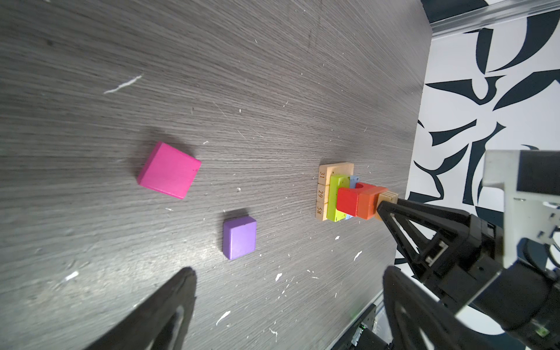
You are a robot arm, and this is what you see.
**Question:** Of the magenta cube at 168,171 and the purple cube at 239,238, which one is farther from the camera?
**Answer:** purple cube

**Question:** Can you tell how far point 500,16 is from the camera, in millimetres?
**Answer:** 502

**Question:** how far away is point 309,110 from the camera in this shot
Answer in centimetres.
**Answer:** 24.7

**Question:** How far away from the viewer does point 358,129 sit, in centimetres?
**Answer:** 34.1

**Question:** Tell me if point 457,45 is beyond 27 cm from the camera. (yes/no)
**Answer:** yes

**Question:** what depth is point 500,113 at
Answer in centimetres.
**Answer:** 51.2

